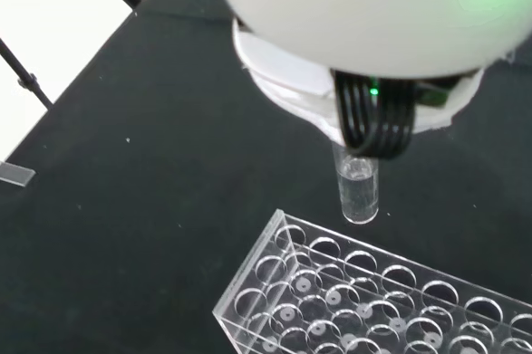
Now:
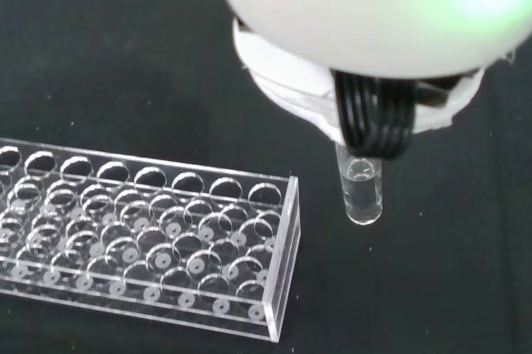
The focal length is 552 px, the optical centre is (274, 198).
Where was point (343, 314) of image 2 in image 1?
out of view
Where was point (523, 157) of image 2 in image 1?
out of view
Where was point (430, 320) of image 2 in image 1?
out of view
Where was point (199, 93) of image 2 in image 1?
out of view
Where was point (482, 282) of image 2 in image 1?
out of view
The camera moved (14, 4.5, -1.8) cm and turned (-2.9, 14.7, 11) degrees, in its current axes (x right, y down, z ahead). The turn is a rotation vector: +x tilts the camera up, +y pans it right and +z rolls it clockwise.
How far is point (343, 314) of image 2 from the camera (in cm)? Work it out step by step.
In image 1: out of view, so can't triangulate
Estimated depth ≈ 35.9 cm
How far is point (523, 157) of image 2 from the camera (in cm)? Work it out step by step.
In image 1: out of view, so can't triangulate
Estimated depth ≈ 41.4 cm
